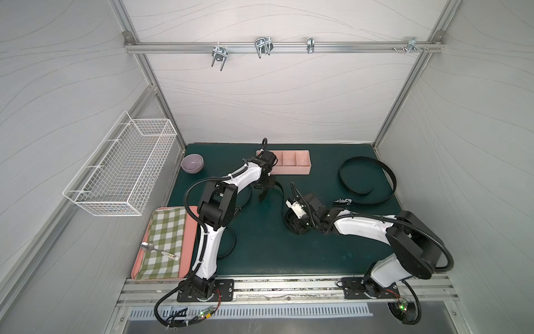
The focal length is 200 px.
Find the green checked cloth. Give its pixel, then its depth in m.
(167, 228), 0.895 m
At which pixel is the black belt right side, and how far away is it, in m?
(345, 201), 0.956 m
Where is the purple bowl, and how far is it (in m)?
(192, 163), 1.102 m
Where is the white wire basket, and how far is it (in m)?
(120, 177), 0.694 m
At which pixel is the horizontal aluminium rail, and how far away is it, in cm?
(130, 47), 78.2 cm
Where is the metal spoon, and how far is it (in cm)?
(145, 246), 82.8 cm
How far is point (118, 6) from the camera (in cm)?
71.3
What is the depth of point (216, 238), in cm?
60.5
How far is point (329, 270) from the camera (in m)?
0.803
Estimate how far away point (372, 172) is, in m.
1.115
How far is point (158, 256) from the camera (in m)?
0.820
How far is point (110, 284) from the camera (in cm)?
69.3
